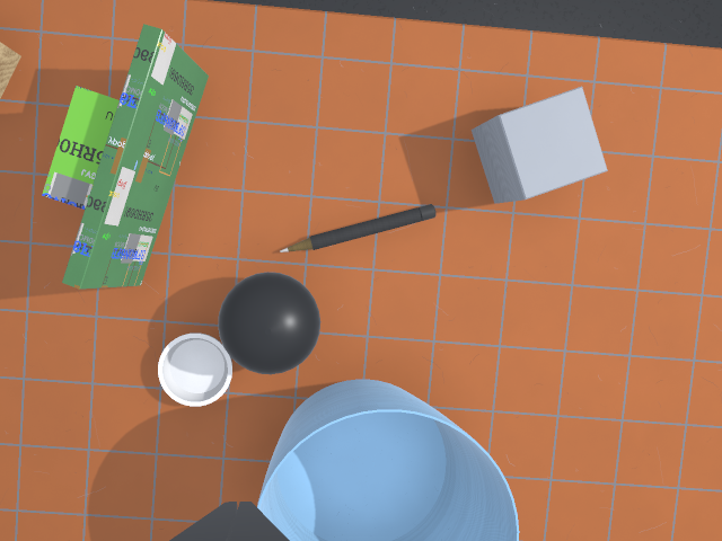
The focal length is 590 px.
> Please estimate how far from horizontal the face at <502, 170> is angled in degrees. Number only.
90
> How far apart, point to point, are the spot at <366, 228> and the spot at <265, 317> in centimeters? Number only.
10.3
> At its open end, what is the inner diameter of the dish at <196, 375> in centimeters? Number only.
4.5
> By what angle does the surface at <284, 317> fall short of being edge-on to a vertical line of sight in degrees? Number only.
67
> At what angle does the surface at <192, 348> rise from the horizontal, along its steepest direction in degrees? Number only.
0
